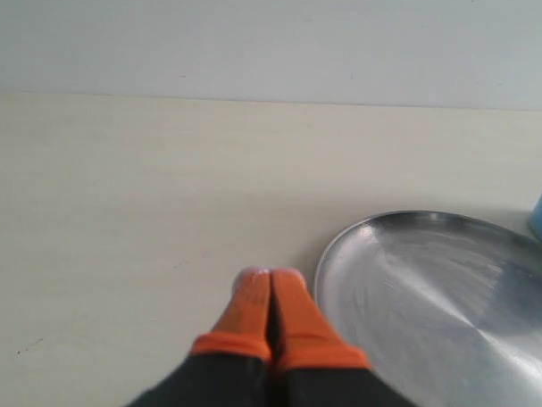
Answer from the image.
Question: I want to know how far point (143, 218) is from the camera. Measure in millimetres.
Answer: 421 mm

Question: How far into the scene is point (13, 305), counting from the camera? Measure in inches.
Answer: 12.9 in

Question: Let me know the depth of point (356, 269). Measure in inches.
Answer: 15.1 in

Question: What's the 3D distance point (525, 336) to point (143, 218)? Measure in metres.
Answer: 0.338 m

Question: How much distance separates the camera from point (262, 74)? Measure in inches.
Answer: 25.3 in

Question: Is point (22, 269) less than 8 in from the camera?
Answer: no

